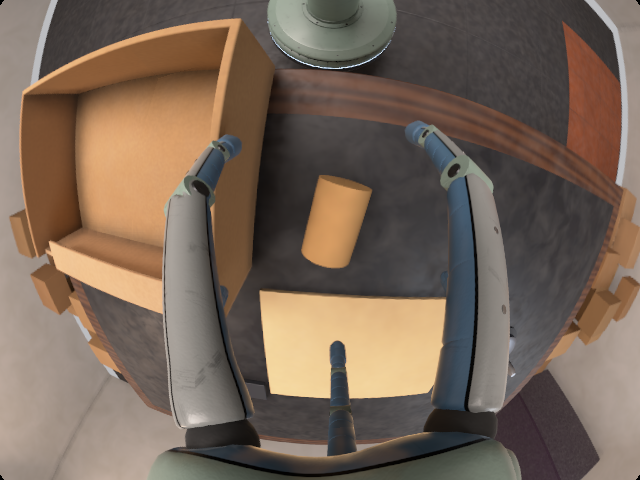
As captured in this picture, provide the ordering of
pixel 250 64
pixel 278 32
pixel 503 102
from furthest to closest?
1. pixel 503 102
2. pixel 278 32
3. pixel 250 64

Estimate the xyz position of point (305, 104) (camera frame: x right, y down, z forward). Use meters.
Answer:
(-0.017, -0.157, 0.247)

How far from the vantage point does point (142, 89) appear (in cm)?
22.0

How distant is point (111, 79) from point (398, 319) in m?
0.572

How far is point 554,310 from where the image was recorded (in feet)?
1.257

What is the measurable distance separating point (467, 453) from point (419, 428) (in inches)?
35.25

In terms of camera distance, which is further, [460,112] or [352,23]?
[352,23]

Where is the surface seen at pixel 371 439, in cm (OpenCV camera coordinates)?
(17.7, 68.5, 60.7)

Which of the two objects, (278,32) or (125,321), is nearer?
(125,321)

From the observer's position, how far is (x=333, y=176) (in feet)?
0.906

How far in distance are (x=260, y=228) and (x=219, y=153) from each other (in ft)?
0.696

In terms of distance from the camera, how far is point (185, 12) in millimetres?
651

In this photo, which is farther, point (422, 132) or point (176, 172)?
point (176, 172)

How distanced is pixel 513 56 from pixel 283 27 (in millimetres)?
1180

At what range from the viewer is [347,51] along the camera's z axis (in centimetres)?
57.6

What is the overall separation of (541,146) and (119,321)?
916 mm

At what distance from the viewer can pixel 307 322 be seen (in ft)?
1.189

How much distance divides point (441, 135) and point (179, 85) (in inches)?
12.15

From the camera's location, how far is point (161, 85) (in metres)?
0.221

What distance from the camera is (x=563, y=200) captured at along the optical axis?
27.6cm

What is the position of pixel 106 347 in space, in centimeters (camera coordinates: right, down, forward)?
(-64.6, 32.5, 46.5)

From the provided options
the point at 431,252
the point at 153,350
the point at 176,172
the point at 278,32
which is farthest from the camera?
the point at 278,32

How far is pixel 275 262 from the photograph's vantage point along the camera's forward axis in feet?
1.080
